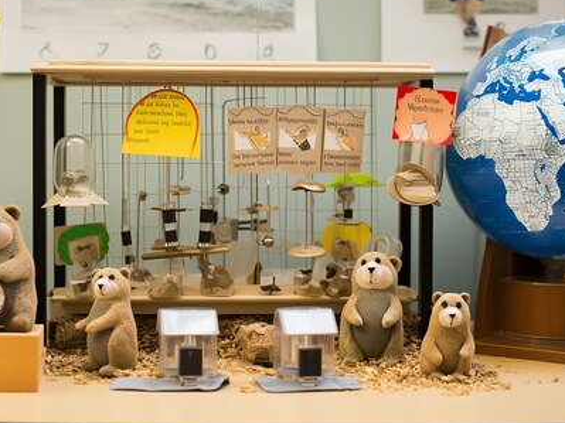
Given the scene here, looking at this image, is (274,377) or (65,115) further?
(65,115)

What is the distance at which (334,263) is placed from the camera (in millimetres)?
1907

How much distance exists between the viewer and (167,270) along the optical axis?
77.6 inches

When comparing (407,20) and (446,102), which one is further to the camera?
(407,20)

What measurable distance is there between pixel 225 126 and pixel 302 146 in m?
0.35

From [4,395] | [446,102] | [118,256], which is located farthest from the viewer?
[118,256]

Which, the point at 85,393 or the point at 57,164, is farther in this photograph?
the point at 57,164

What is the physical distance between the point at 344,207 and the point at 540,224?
0.38 meters

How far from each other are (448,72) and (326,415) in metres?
1.01

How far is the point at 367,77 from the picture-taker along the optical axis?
5.94 ft

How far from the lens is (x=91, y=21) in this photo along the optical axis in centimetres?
210

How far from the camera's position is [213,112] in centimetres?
209

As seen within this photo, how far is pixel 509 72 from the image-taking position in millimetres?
1755

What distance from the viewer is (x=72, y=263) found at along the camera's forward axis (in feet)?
5.98

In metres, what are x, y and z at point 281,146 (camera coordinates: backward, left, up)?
(-1.82, 0.00, 0.11)

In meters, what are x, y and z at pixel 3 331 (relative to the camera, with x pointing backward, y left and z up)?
(-1.52, 0.41, -0.18)

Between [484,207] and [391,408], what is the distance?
495 mm

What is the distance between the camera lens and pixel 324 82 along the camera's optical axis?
192cm

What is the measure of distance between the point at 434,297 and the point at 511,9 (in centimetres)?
78

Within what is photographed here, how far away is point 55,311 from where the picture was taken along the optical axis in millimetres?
1810

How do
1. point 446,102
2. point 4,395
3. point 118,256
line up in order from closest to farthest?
point 4,395 < point 446,102 < point 118,256

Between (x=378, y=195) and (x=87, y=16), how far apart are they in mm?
703

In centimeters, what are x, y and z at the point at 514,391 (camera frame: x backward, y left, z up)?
(-157, -34, -27)
